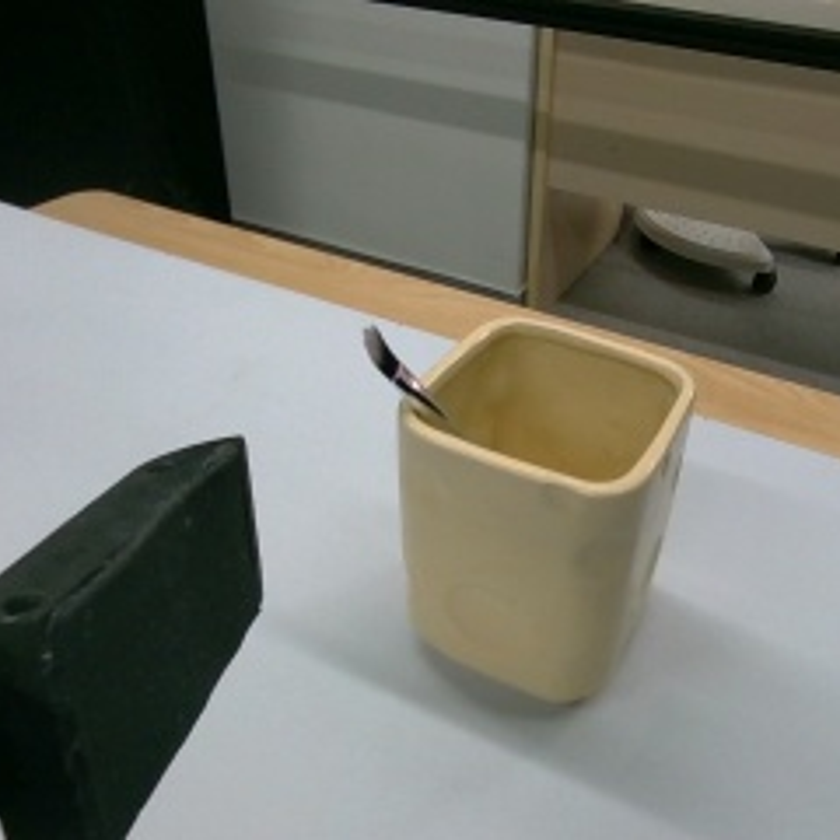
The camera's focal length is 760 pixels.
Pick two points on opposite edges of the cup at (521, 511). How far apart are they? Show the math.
True span ≈ 12.5 cm
Opposite edges: (482, 670), (568, 327)
Apparent span = sqrt((568 - 482)^2 + (670 - 327)^2) = 354 px
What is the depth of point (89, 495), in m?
0.35
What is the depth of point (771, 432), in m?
0.45
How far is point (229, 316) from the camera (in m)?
0.48
